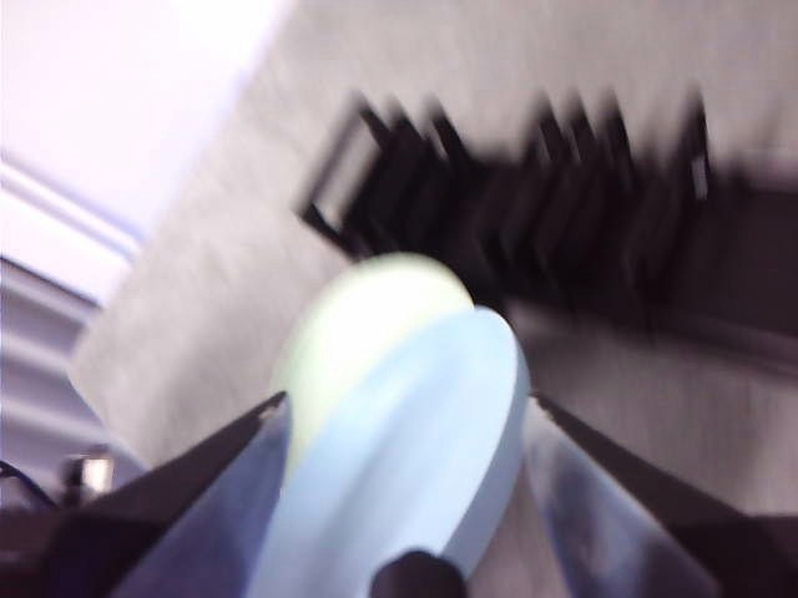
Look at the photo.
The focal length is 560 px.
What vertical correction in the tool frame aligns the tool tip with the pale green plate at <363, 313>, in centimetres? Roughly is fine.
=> down 10 cm
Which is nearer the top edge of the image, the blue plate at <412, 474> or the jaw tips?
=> the jaw tips
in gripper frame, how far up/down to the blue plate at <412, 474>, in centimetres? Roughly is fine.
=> down 13 cm
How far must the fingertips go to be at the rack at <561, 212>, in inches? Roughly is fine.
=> 9 in
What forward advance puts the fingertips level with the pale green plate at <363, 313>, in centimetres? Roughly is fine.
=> 31 cm
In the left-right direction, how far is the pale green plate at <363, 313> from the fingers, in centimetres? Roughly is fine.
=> left 4 cm
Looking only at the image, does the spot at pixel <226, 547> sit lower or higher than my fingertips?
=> lower
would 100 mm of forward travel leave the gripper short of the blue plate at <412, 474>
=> yes
